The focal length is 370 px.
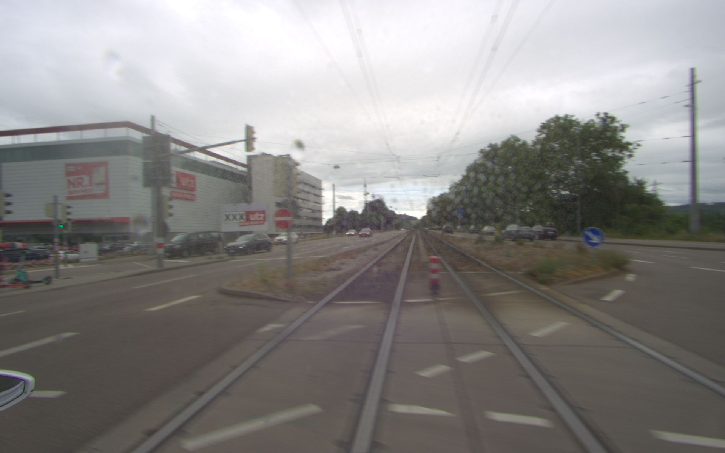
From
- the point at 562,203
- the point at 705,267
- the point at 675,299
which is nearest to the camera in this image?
the point at 675,299

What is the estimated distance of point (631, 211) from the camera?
34.1 metres

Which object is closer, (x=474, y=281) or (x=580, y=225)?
(x=474, y=281)

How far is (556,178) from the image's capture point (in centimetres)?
4506

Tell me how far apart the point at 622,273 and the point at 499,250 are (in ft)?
37.1

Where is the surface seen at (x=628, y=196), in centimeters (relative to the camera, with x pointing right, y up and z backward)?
(2700, 362, -3765)

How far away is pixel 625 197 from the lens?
37700 millimetres

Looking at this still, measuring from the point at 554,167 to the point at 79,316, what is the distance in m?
47.0

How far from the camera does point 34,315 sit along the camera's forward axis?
7.46 m

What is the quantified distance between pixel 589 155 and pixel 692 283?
38.6m

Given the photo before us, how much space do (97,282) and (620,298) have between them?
15.5 meters

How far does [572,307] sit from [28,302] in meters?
12.3

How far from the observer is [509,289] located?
8599 millimetres

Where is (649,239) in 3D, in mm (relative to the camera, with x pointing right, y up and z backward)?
(23567, -483, -30492)

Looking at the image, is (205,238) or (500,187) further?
(500,187)

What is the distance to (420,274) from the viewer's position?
38.7 ft

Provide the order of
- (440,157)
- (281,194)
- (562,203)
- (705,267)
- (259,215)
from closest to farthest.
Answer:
(281,194), (705,267), (440,157), (562,203), (259,215)

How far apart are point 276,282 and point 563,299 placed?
655cm

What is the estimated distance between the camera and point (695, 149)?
27.3 meters

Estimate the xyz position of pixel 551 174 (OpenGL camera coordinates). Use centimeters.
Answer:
(2173, 652, -4278)

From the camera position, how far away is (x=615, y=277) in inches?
392

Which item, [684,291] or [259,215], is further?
[259,215]

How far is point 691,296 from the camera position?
24.7 feet
